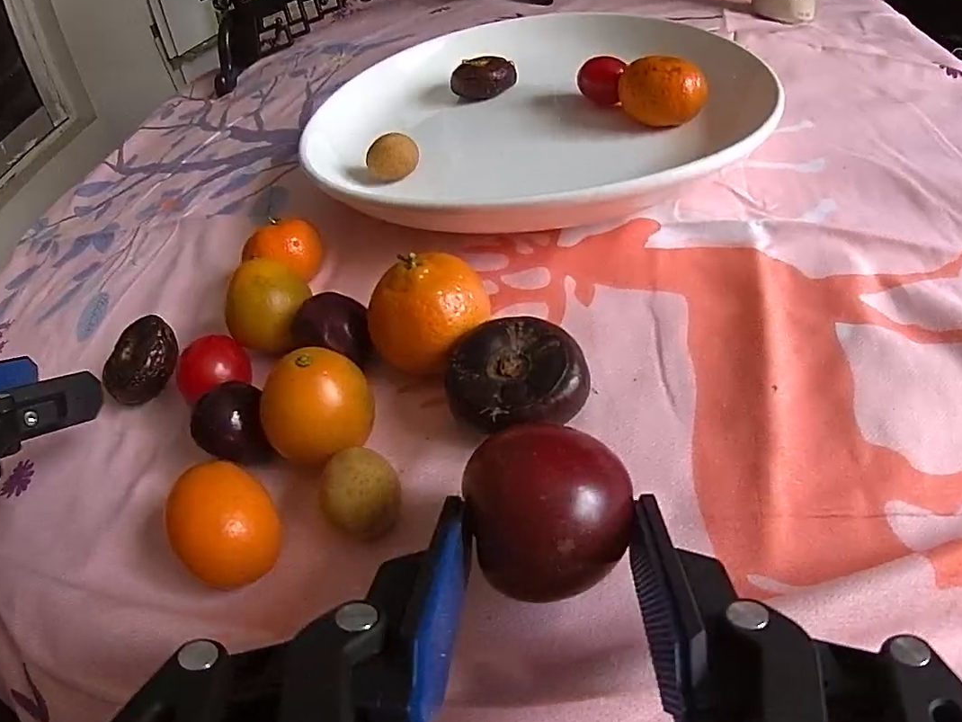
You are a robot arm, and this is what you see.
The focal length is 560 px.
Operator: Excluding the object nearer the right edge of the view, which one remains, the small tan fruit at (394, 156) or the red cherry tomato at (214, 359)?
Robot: the red cherry tomato
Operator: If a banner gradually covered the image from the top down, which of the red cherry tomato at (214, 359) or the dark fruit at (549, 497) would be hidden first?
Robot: the red cherry tomato
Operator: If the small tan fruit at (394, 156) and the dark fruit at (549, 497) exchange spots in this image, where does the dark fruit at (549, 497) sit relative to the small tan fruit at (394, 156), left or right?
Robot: left
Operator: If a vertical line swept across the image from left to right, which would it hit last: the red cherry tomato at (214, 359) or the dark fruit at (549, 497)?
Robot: the dark fruit
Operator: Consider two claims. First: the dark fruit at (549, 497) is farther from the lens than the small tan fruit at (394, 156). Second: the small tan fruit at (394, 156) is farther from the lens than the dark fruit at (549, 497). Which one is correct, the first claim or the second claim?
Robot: the second claim
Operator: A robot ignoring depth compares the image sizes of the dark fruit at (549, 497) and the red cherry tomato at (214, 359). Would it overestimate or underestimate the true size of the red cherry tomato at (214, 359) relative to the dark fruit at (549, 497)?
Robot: underestimate
